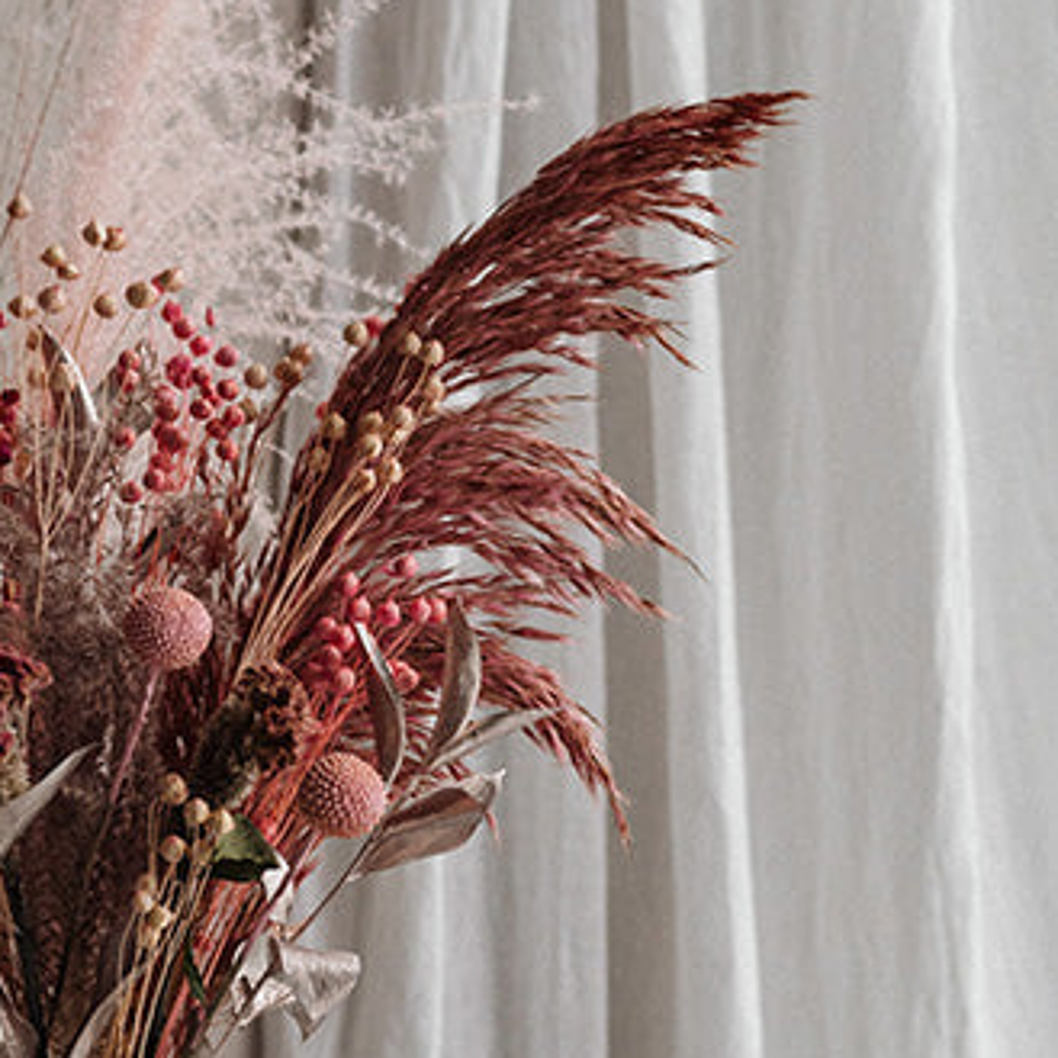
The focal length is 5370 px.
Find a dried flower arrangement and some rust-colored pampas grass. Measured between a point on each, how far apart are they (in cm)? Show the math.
Dried flower arrangement: at (30, 474), depth ≈ 184.5 cm
Rust-colored pampas grass: at (500, 413), depth ≈ 195.2 cm
Offset across the image ≈ 16.9 cm
Depth offset = 195.2 - 184.5 = 10.7 cm
Straight-line distance = sqrt(offset across the image^2 + depth offset^2) = sqrt(16.9^2 + 10.7^2) = 20.0 cm
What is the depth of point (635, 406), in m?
2.310
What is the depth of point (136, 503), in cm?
187.5
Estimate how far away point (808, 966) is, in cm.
228.4
